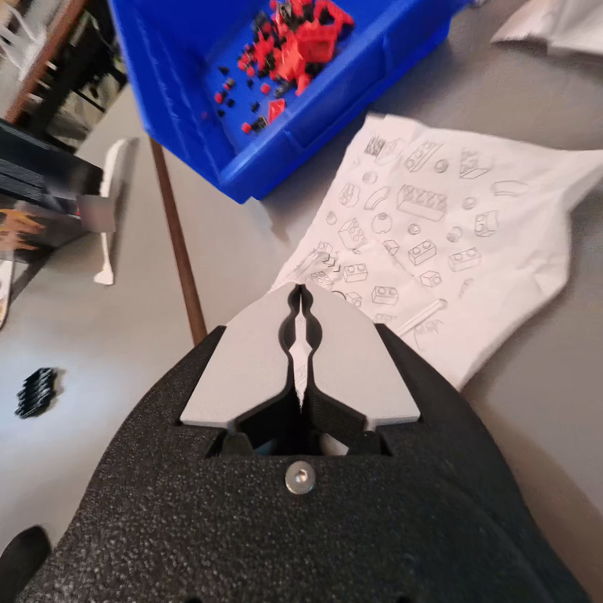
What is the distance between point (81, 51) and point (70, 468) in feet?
5.479

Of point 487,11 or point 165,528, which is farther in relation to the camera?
point 487,11

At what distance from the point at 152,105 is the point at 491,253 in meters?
0.239

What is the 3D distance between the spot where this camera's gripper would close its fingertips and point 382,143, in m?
0.119

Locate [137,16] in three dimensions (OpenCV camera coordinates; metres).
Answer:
(-0.179, -0.310, 0.276)

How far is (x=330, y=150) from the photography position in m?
0.213

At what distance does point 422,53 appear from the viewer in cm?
18.4

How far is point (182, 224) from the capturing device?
292 mm

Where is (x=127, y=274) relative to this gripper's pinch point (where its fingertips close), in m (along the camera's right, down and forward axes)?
(-0.210, -0.024, 0.162)

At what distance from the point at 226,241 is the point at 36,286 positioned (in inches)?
16.96

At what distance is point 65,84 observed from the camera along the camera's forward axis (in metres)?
1.181

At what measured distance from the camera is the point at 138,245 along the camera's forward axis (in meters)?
0.308

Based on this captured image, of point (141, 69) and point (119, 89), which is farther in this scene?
point (119, 89)

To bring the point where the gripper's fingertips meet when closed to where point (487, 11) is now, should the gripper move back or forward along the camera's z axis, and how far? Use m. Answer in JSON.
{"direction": "forward", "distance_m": 0.031}

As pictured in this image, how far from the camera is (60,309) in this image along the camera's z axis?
0.374 meters

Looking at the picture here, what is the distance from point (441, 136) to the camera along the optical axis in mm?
152

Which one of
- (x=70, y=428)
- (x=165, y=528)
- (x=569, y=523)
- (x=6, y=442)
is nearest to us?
(x=165, y=528)

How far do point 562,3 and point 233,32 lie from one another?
0.337m

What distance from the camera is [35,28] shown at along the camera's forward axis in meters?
1.146

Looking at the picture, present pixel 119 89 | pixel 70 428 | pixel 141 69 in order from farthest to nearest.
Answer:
pixel 119 89 → pixel 70 428 → pixel 141 69

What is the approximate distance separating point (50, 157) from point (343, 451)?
466 millimetres

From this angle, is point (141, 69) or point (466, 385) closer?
point (466, 385)

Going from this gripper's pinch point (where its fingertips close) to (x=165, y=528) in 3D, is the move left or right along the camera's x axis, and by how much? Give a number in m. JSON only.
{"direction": "left", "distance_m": 0.023}

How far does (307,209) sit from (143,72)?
16.7 centimetres

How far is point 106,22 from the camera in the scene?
1062mm

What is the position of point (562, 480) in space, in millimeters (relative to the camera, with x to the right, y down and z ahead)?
(119, 82, 115)

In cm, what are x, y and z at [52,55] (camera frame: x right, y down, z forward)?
(-102.2, -101.1, 103.9)
